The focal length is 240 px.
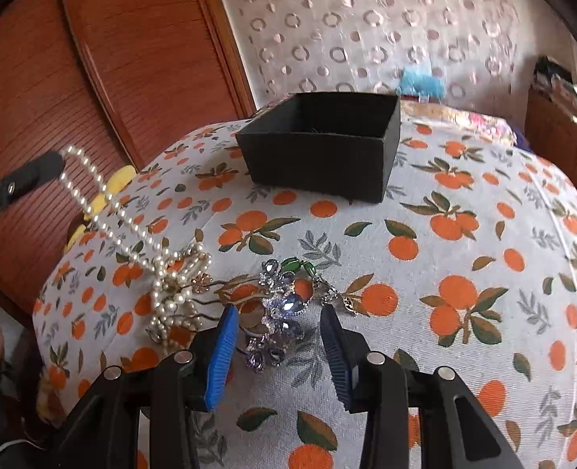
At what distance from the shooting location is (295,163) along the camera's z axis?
0.639 ft

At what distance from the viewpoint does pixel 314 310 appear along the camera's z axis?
13.5cm

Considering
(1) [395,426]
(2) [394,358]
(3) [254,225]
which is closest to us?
(1) [395,426]

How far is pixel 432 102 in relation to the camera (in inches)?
52.20

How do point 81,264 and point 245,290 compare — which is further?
point 81,264

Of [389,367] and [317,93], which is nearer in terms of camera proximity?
[389,367]

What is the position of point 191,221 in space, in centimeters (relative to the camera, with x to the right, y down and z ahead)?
(-9.4, -1.3, 22.2)

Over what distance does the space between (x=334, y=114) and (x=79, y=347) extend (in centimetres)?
36.4

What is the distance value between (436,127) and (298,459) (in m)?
0.364

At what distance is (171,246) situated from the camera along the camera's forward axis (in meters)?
0.203

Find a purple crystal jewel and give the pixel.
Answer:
(281,313)

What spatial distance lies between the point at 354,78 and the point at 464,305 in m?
2.072

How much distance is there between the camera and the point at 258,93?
2065 millimetres

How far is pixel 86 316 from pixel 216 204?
177 mm

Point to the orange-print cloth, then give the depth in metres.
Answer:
(459,341), 0.100 metres

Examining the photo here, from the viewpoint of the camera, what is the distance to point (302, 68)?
1.734 m

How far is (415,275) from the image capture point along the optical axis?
0.136 m

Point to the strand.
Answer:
(128, 220)

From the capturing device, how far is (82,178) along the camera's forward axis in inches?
23.79

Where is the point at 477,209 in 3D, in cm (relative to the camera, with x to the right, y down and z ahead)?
(15.9, -2.4, 15.9)
